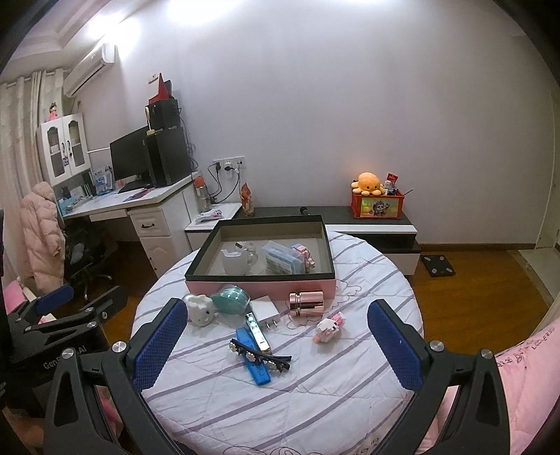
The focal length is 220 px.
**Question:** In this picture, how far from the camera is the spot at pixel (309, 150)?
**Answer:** About 51.8 inches

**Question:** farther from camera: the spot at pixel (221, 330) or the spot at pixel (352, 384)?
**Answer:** The spot at pixel (221, 330)

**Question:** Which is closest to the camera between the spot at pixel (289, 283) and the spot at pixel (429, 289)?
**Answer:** The spot at pixel (289, 283)

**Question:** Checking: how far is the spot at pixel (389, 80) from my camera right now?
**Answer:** About 37.7 inches

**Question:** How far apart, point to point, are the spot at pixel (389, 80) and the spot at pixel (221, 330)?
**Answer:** About 61.5 inches

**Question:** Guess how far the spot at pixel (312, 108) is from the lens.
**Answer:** About 46.0 inches

